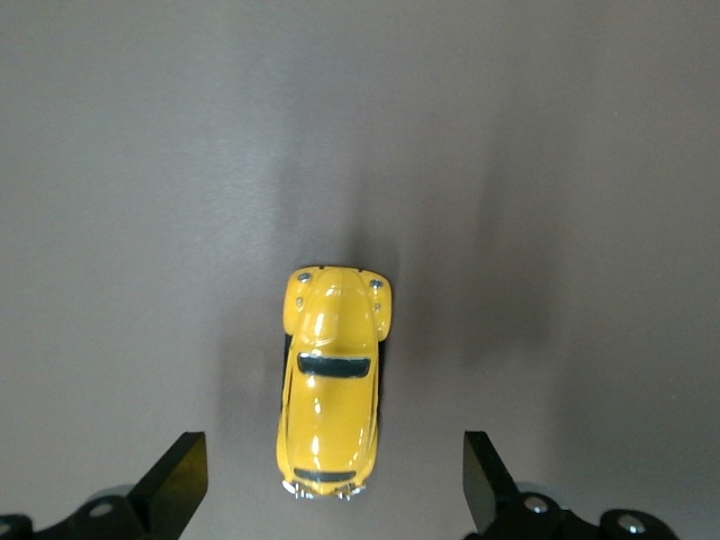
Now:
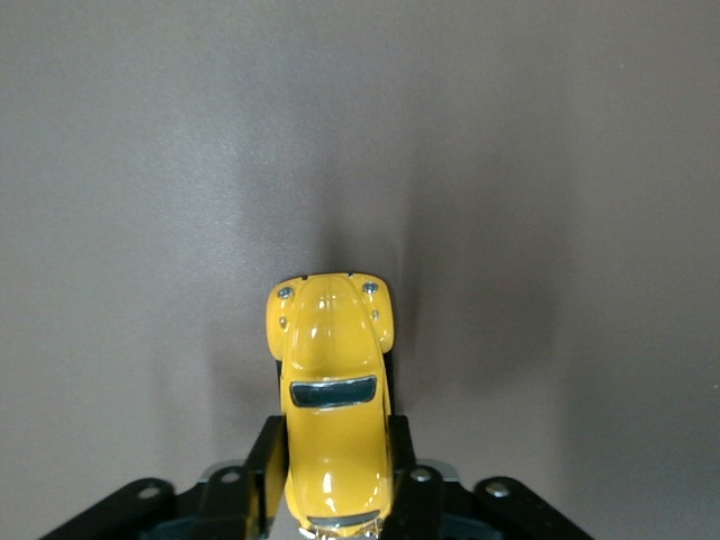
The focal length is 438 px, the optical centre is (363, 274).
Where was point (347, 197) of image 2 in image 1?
[371, 202]
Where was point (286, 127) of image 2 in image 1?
[326, 138]
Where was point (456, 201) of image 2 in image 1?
[464, 215]
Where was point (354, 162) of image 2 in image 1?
[381, 173]
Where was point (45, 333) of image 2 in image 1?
[103, 293]
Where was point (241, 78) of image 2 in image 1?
[292, 93]
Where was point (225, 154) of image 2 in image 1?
[272, 156]
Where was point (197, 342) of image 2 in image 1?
[231, 313]
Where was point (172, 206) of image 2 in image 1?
[223, 195]
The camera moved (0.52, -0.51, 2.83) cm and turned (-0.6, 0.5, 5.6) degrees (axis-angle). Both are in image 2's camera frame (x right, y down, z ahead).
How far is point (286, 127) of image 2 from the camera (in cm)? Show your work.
In image 1: (326, 138)
Lens distortion: small
With the camera's turn undone = (326, 138) rotated by (0.6, -0.5, -5.6) degrees = (309, 137)
Parallax in x = 309 − 286 = 23 px
Pixels from centre = 309 − 363 = -54 px
Depth = (focal length × move right − pixels from centre × move ahead) / parallax = (438 × 0.52 − (-54) × 2.83) / 23 = (227.76 − (-152.82)) / 23 = 380.58 / 23 = 16.5 cm
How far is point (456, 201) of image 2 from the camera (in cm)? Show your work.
In image 1: (464, 215)
Lens distortion: small
With the camera's turn undone = (464, 215) rotated by (0.6, -0.5, -5.6) degrees = (454, 201)
Parallax in x = 454 − 456 = -2 px, too small to triangulate
Estimated depth ≈ 17.3 cm
